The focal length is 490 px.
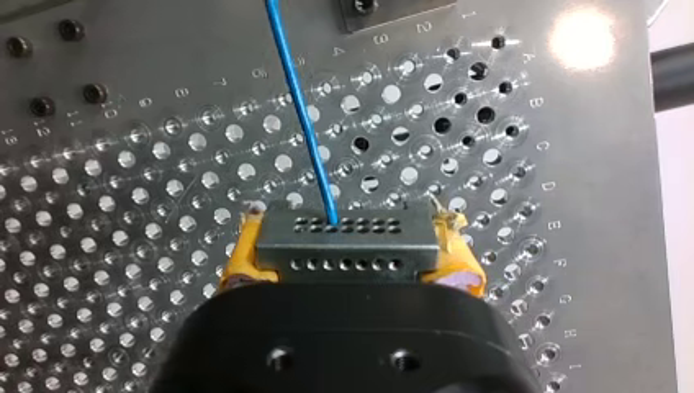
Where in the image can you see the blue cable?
(305, 117)

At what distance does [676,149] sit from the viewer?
0.29 metres

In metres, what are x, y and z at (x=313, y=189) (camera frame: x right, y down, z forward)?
(-0.020, -0.012, 0.271)

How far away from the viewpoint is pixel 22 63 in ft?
0.89

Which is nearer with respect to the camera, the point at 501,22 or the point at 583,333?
the point at 501,22

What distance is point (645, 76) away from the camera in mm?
236

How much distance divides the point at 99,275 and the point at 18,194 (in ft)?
0.22

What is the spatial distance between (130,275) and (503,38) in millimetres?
248

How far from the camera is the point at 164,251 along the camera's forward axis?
0.29 metres

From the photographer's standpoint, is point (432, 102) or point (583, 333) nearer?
point (432, 102)

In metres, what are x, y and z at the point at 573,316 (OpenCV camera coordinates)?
(0.124, 0.059, 0.273)

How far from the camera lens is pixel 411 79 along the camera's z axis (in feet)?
0.82

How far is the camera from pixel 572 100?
0.24 metres

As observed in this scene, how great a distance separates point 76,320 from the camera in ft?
1.02

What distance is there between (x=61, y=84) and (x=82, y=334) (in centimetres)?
15.5

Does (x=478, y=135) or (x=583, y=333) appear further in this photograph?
(x=583, y=333)

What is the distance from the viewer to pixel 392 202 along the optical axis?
26.8cm

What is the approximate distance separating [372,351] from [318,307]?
0.53 inches

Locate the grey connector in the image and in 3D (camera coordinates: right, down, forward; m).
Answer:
(347,244), at (0.000, 0.008, 0.113)
